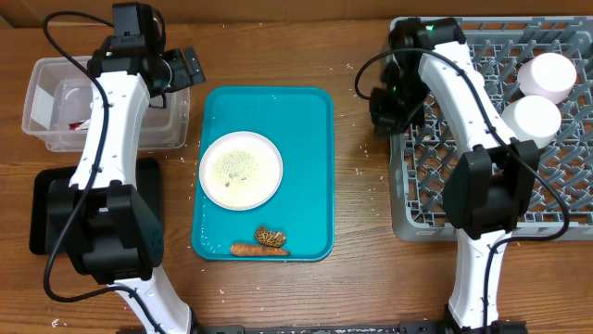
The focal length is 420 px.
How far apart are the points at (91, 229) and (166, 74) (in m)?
0.30
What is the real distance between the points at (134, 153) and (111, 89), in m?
0.09
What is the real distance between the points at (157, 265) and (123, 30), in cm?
35.0
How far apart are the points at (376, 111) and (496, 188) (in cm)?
26.8
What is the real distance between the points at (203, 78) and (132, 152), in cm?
28.8
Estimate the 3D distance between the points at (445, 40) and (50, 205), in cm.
54.8
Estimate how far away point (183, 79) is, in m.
0.75
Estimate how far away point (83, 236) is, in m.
0.47
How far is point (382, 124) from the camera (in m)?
0.77
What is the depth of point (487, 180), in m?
0.52
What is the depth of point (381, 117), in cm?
75.7
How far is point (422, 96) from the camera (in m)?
0.72
